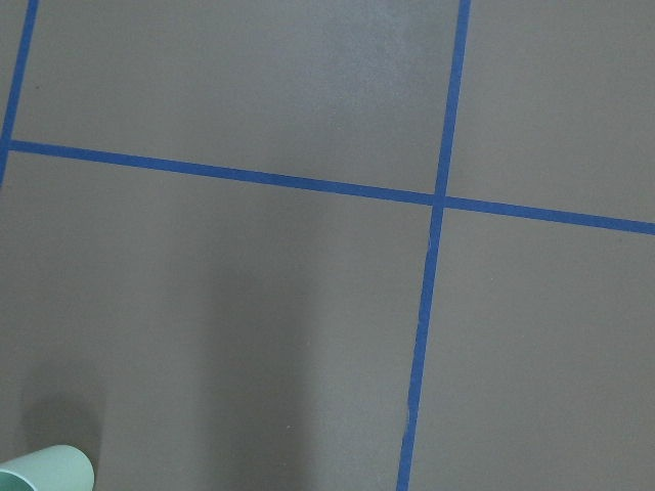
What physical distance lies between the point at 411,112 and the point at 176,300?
271 mm

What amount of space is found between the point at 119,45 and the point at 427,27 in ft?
0.940

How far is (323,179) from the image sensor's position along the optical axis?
16.84 inches

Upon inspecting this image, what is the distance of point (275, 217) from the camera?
1.400 ft

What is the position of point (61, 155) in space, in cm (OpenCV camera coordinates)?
(-24.4, -8.2, 43.7)

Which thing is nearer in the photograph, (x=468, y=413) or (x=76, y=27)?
(x=468, y=413)

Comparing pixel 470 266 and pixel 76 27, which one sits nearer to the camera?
pixel 470 266

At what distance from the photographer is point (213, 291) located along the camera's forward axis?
1.391 ft

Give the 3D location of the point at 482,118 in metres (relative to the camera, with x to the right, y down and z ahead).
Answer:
(0.141, -0.114, 0.427)

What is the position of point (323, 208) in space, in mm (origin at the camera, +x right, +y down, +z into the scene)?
(-2, -33, 426)

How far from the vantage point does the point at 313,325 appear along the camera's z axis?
0.419 m

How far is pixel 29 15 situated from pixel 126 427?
394mm

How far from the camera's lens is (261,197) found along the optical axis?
42.8 cm

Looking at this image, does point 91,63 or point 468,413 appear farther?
point 91,63

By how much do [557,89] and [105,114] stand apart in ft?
1.354

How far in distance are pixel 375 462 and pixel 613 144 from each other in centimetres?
35.1

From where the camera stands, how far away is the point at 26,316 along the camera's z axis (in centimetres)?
42.8

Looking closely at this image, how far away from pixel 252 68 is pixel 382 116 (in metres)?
0.128

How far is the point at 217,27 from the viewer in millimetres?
441

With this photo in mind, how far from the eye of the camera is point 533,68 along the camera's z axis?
1.407ft

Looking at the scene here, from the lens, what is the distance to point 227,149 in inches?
17.02
